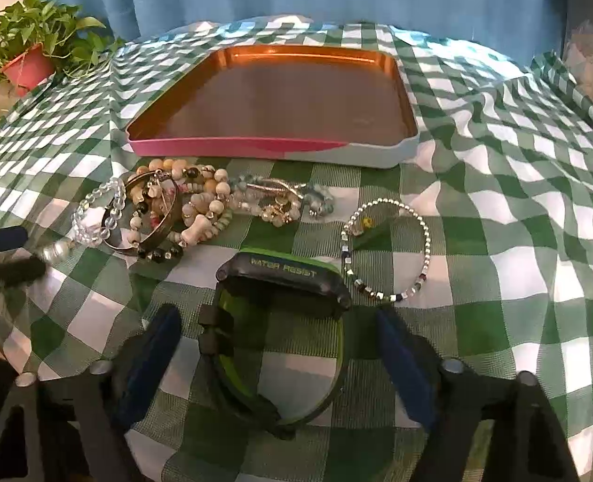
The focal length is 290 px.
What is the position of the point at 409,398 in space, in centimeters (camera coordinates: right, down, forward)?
(3.5, 4.8, 7.4)

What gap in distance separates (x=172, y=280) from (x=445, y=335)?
13.9 cm

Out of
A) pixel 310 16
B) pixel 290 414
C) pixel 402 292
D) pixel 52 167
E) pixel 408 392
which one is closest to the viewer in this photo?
pixel 408 392

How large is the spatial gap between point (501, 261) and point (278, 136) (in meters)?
0.184

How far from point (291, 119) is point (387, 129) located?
8.4cm

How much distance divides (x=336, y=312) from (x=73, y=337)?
0.470 ft

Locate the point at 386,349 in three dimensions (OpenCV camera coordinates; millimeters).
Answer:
(33, 40, 97)

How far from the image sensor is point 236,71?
12.79 inches

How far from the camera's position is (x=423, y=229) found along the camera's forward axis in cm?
15.2

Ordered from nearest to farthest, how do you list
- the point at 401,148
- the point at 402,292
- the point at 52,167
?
the point at 402,292, the point at 401,148, the point at 52,167

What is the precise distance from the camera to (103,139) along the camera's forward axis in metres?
0.237

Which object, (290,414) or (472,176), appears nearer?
(290,414)

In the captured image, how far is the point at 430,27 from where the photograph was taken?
36.4 centimetres

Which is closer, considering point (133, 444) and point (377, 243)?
point (133, 444)

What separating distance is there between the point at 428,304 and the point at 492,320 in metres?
0.035

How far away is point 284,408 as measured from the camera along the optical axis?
105 mm

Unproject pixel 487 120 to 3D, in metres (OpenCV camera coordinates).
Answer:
(0.203, -0.122, 0.234)

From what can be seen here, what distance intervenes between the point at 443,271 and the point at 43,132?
1.732ft

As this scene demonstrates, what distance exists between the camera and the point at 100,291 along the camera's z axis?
0.138 m

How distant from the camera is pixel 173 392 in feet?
0.351

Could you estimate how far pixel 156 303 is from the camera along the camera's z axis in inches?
5.27

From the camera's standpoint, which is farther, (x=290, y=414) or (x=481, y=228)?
(x=481, y=228)

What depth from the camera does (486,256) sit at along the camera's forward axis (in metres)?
0.135
